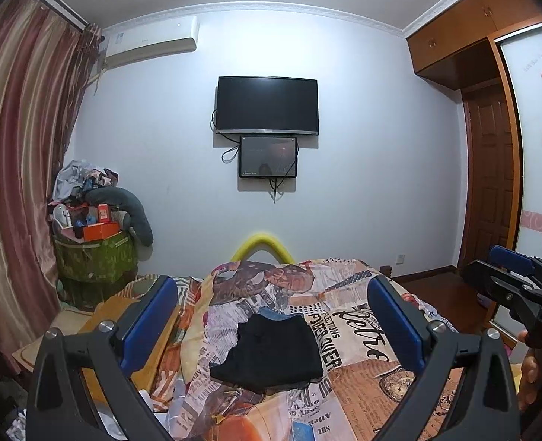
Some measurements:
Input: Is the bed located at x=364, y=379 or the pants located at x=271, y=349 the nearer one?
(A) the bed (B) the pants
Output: A
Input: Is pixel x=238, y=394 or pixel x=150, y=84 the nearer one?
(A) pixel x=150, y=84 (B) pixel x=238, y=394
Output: B
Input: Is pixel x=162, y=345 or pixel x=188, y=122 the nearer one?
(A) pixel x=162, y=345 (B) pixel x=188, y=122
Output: A
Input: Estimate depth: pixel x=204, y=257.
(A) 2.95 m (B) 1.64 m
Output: B
